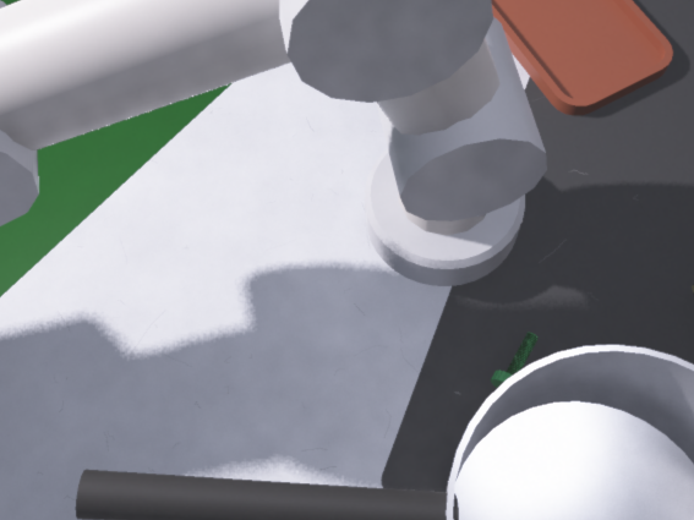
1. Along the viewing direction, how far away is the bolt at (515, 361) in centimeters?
47.5cm
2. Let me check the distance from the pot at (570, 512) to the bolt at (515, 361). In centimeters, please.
9.2cm
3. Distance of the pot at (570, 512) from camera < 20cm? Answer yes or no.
No
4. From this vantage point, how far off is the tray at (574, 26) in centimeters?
59.3cm
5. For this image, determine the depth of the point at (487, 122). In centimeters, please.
37.9cm
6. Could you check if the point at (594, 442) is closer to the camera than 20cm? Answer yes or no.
No
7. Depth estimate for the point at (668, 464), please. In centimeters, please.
45.3cm
